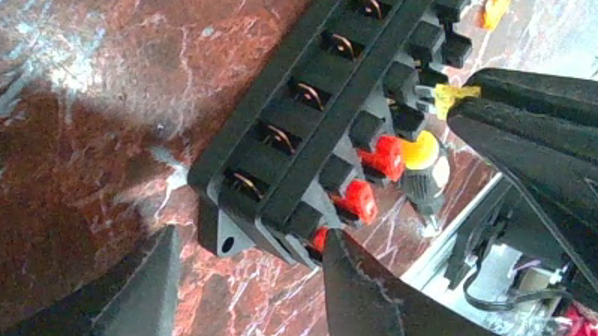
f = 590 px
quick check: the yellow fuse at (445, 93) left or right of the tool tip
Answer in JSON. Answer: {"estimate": "right"}
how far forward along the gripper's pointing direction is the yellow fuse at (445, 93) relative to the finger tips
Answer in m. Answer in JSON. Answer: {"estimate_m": 0.036}
